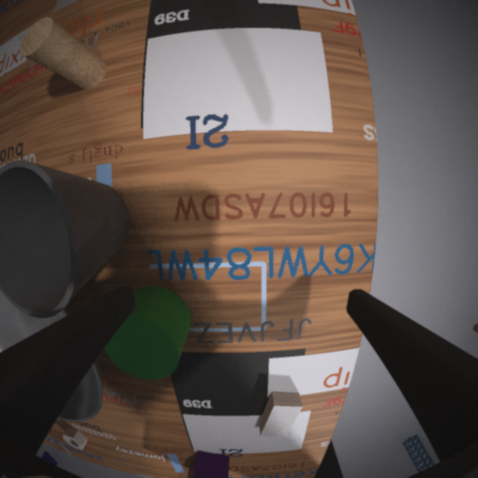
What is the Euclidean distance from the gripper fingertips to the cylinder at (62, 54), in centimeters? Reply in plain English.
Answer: From the fingertips, the distance to the cylinder at (62, 54) comes to 17.5 centimeters.
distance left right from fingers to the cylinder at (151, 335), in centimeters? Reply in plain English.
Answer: Seen from the wrist camera, the cylinder at (151, 335) is offset from the fingertips by 5.2 centimeters to the left.
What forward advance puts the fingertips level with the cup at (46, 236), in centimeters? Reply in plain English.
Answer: The forward offset of the cup at (46, 236) from the gripper's fingertips along the tool axis is 2.5 centimeters.
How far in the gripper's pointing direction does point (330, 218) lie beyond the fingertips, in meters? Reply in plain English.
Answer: To be level with point (330, 218), the gripper must still advance 0.056 meters.
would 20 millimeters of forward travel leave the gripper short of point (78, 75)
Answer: yes
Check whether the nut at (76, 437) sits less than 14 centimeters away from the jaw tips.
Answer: no
